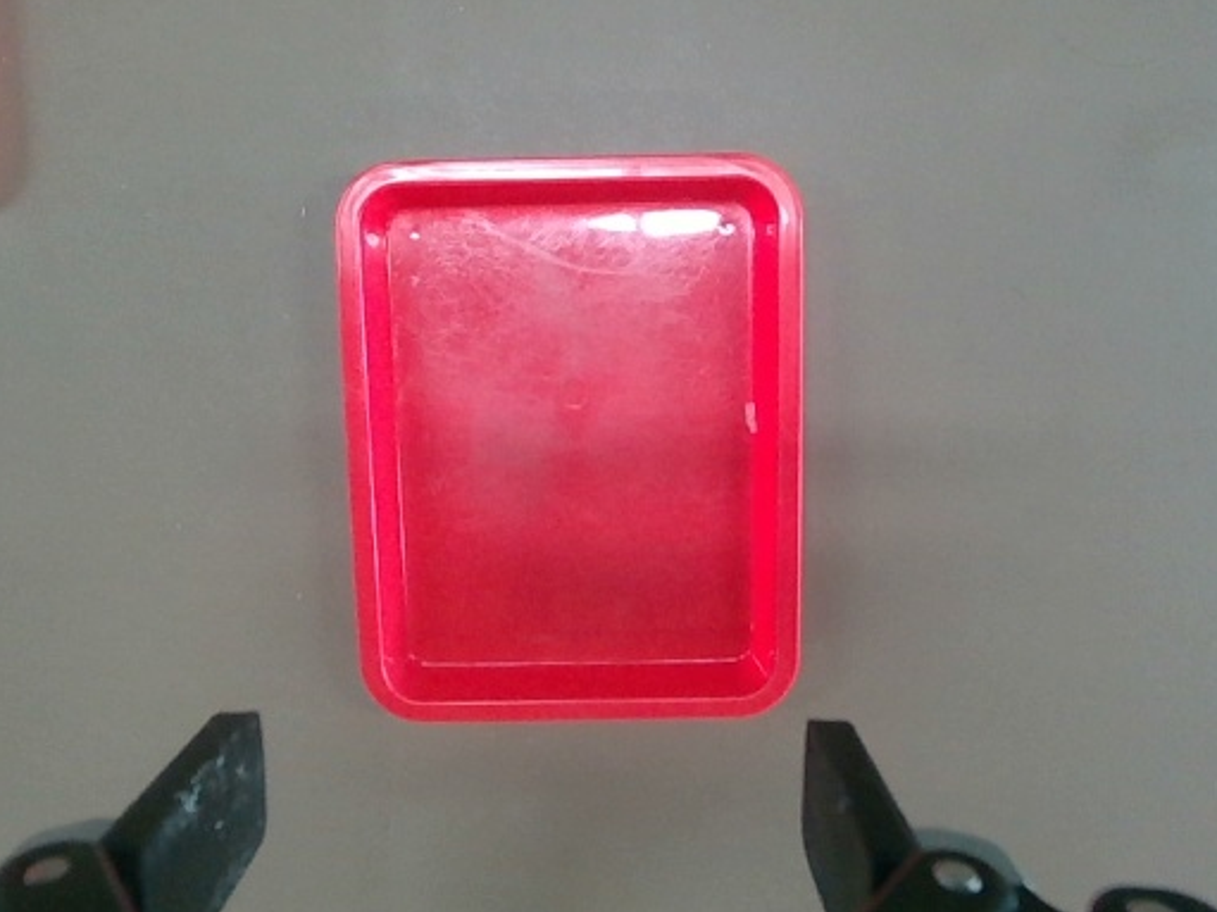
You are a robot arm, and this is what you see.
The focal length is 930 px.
Would the tray make it through a 0.38 meters-wide passage? True or false?
true

Depth reading at the tray, in m?
Seen from the camera, the tray lies at a depth of 0.567 meters.

